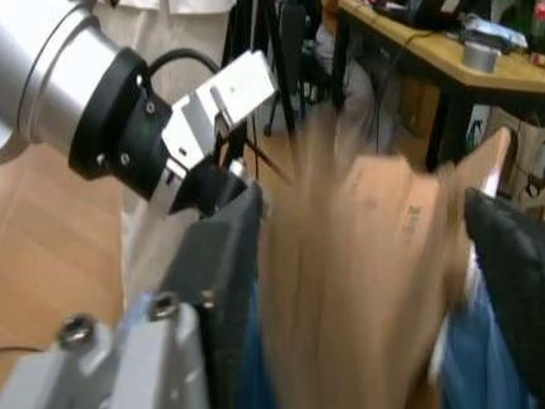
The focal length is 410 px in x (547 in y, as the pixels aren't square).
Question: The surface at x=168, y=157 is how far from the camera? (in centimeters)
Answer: 33.2 centimeters.

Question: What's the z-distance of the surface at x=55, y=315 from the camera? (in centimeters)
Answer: 140.4 centimeters.

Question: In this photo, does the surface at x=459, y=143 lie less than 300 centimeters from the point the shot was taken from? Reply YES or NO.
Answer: YES.

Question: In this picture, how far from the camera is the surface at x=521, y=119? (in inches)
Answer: 80.4 inches.

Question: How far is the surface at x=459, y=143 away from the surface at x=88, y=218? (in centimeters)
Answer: 147.6 centimeters.

